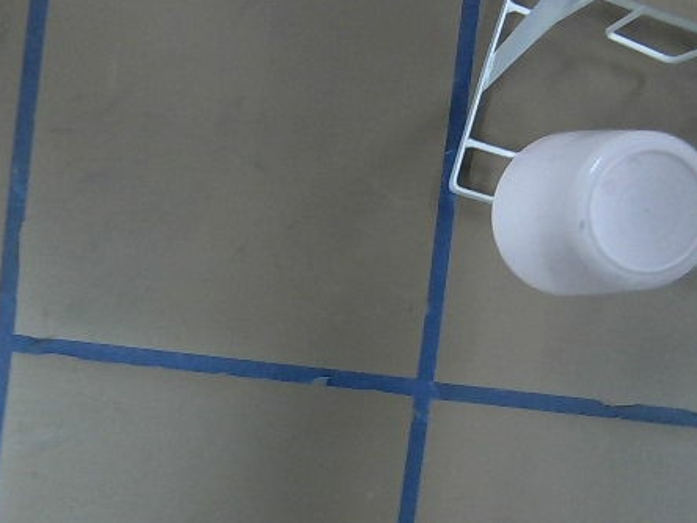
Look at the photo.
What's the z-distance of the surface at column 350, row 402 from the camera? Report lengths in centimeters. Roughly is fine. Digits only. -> 42
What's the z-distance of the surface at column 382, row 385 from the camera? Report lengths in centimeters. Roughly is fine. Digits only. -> 42
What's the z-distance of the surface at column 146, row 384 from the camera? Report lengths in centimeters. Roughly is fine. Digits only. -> 41
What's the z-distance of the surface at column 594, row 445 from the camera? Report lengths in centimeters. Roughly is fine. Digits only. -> 42
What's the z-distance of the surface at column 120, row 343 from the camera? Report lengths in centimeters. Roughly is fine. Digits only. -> 41
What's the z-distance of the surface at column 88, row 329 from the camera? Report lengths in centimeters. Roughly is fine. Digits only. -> 41
